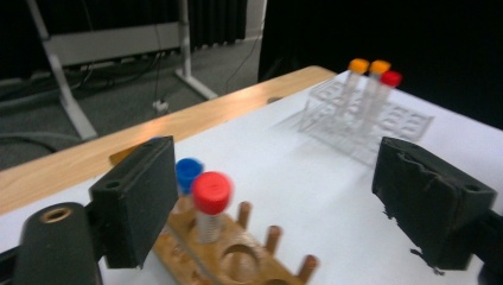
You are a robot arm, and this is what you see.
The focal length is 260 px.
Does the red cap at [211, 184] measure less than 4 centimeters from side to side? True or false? True
